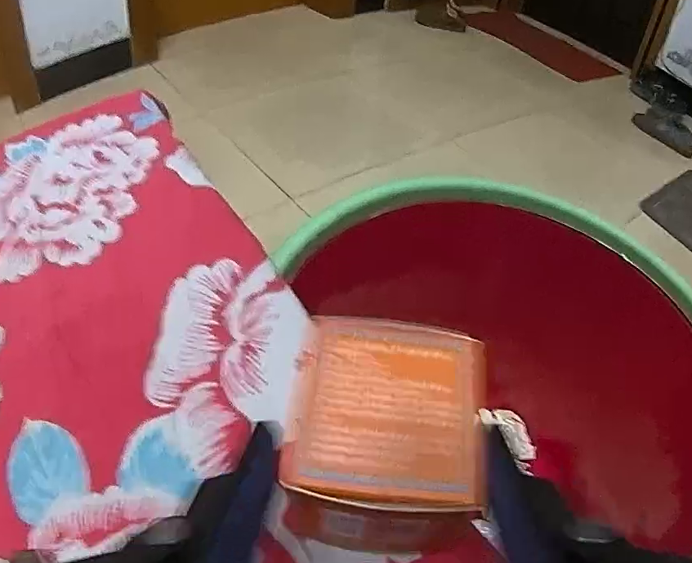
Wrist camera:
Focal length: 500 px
Input: Relative to the camera, is the surface at x=456, y=82 nearer than the surface at x=357, y=154?
Output: No.
Input: how far away is the surface at x=125, y=45 from the camera in this shot
(in m)
Output: 1.49
Input: what is distance between the surface at x=357, y=154 and the surface at x=630, y=198
(in m)
Output: 0.76
Input: Quick sanity check: the surface at x=483, y=531 more than 0.3 meters out from the camera?
Output: No.
Input: What's the camera's distance to the surface at x=502, y=122? (in m)
Output: 1.43
Input: Please report how much more distance separates the camera from the surface at x=630, y=198 than from the surface at x=332, y=225. (in m)
Output: 0.98
